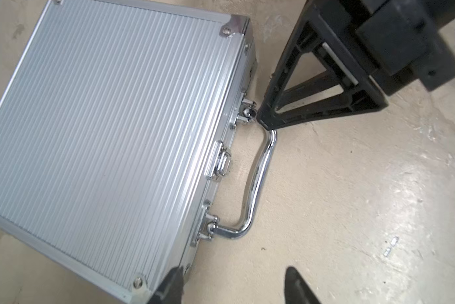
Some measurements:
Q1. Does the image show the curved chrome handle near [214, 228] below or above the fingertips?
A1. In the image, the curved chrome handle near [214, 228] is above the fingertips.

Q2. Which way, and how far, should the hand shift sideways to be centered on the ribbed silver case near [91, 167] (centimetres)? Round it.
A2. Best guess: 11 cm left.

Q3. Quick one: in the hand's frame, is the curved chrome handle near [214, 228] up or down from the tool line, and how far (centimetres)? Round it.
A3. The gripper should go 5 cm down.

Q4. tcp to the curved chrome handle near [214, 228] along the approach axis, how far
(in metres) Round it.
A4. 0.08 m or so.

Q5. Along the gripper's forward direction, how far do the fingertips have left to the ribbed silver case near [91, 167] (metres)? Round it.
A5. Estimated 0.08 m.

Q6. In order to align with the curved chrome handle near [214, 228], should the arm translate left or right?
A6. Left!

